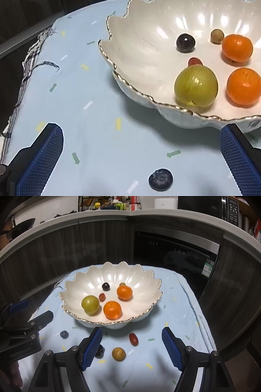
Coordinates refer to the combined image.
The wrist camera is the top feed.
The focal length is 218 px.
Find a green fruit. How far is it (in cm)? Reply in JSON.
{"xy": [195, 87], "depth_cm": 21.3}
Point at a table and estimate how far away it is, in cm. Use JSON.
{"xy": [80, 94], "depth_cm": 27.5}
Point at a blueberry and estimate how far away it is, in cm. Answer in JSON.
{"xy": [160, 179], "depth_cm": 17.6}
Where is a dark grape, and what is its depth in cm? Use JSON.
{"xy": [185, 42], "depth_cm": 30.9}
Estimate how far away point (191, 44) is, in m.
0.31
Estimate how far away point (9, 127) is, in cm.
23.5
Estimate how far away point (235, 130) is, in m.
0.10
